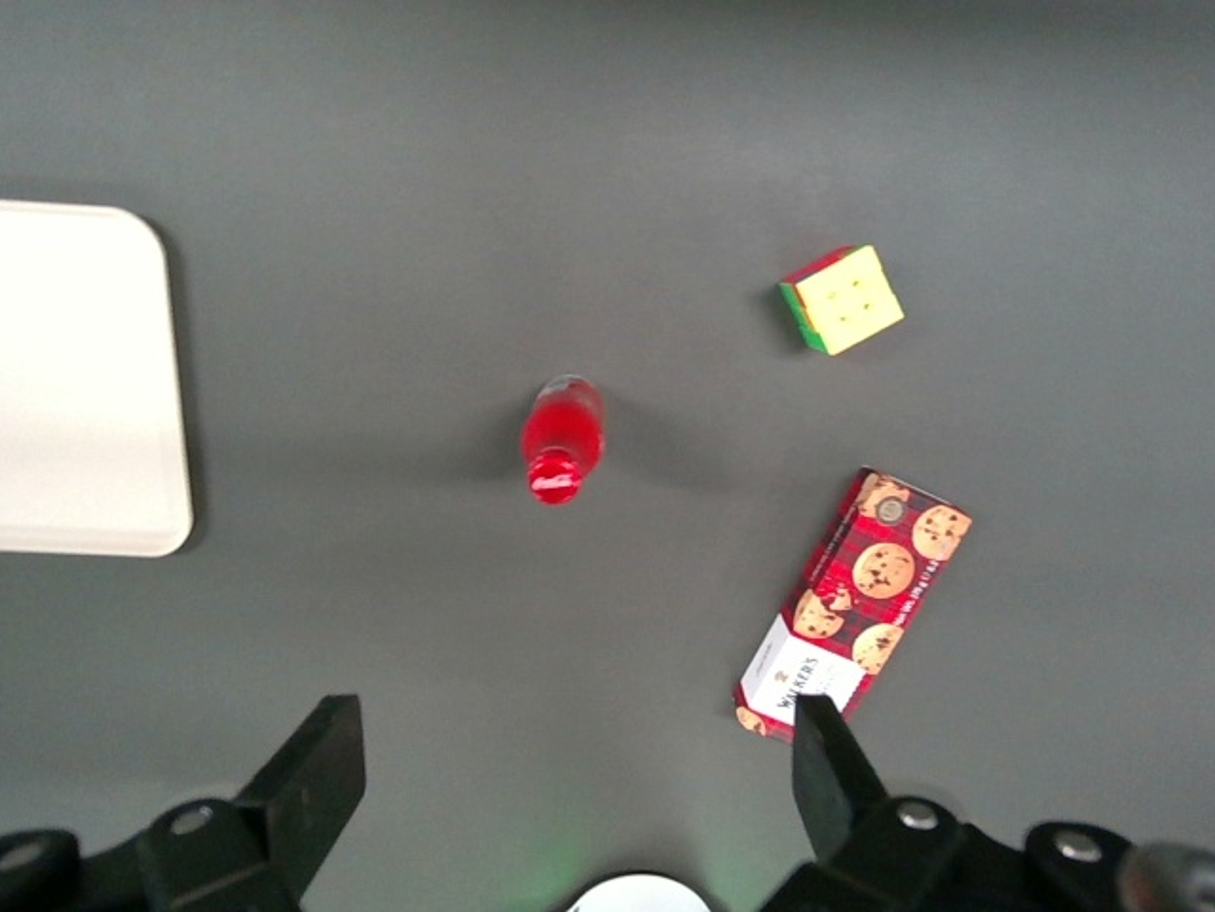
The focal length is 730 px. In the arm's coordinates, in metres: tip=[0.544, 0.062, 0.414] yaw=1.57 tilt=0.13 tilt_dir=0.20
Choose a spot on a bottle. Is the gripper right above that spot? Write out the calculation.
Bottle: pixel (562, 432)
Where the gripper would land: (589, 397)
Error right in the image ≈ -0.015 m
Error up in the image ≈ -0.006 m
Image right, in the arm's axes = (cos(yaw), sin(yaw)) = (cos(1.57), sin(1.57)) = (0.001, 1.000)
Image up, in the arm's axes = (-sin(yaw), cos(yaw)) = (-1.000, 0.001)
Move = error right × image right + error up × image up = -0.015 × (0.001, 1.000) + (-0.006) × (-1.000, 0.001) = (0.006, -0.015) m
Target = tip + move = (0.544, 0.062) + (0.006, -0.015) = (0.550, 0.047) m
Length of the move = √(0.006² + (-0.015)²) = 0.016 m
Lined up (within 0.02 m)? 0.016 < 0.02, so yes
